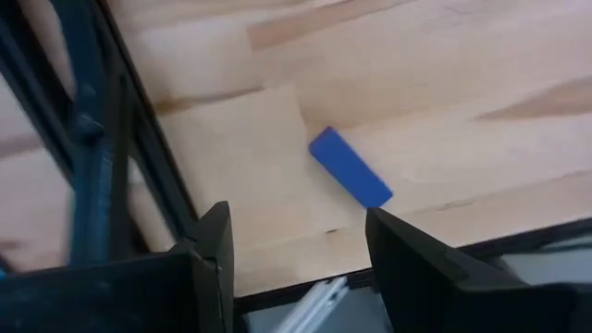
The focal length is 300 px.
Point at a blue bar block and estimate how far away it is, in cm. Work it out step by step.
Position in the image: (329, 148)
Endpoints: (339, 181), (361, 159)
Apparent size = sqrt((361 - 339)^2 + (181 - 159)^2) = 31 px
Real size: about 2.4 cm
Depth = focal length * real size / apparent size = 300 * 2.4 / 31 = 23.2 cm
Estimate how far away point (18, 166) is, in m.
0.23
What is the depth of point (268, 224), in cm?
26.7
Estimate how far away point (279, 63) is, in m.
0.21
